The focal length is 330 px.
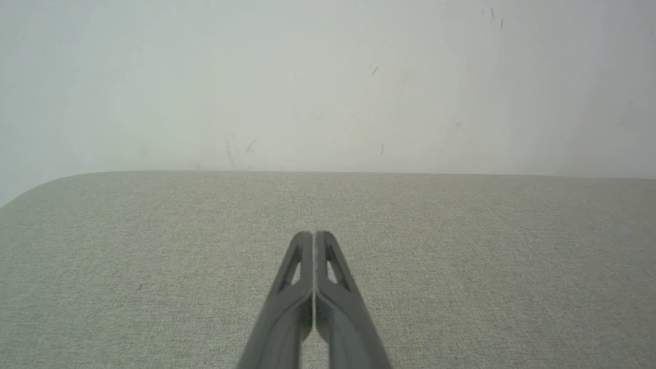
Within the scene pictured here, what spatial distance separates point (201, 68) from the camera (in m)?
0.500

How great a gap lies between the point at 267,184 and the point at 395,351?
262 mm

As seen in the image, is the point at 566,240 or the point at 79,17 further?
the point at 79,17

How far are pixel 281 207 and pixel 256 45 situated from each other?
26.3cm

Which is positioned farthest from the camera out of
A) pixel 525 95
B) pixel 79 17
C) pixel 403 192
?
pixel 525 95

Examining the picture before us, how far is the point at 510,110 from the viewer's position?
1.856 feet

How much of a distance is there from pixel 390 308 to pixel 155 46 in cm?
47.9

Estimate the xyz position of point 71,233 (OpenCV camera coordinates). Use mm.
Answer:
(-261, 50, 325)

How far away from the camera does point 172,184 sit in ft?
1.385

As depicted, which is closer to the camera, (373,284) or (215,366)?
(215,366)

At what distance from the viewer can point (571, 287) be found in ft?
0.849

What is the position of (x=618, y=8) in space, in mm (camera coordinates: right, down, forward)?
(434, -264, 481)

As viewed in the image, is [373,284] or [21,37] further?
[21,37]

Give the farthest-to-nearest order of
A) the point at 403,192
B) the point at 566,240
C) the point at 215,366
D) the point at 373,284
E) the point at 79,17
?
the point at 79,17 → the point at 403,192 → the point at 566,240 → the point at 373,284 → the point at 215,366

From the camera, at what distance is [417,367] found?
20.4cm

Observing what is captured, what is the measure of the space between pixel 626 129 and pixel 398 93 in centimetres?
44.8

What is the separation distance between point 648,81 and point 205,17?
72.9cm

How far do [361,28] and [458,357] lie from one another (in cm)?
43.2

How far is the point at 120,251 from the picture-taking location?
29.6cm

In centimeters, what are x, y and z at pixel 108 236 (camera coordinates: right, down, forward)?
(-21.8, 5.1, 32.1)

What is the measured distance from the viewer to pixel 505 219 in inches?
13.45

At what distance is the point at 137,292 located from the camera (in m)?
0.252

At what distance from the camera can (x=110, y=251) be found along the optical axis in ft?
0.973
